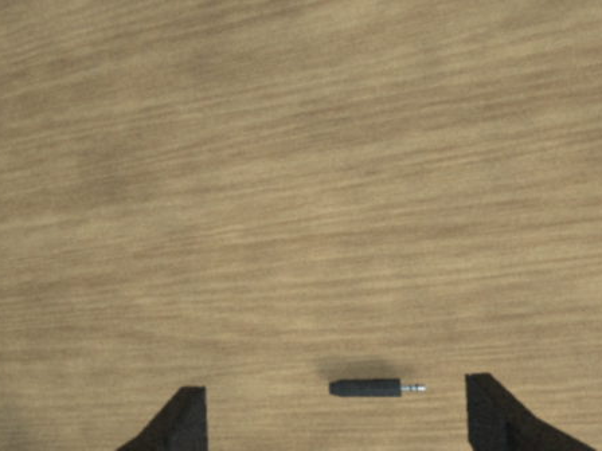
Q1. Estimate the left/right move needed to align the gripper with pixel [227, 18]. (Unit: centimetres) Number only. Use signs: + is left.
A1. 6.3

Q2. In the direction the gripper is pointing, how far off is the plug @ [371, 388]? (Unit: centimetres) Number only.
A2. 9.8

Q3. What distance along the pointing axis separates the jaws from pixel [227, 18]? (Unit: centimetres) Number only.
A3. 10.7

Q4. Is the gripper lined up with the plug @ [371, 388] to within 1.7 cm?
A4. no

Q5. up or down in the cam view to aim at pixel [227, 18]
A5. up

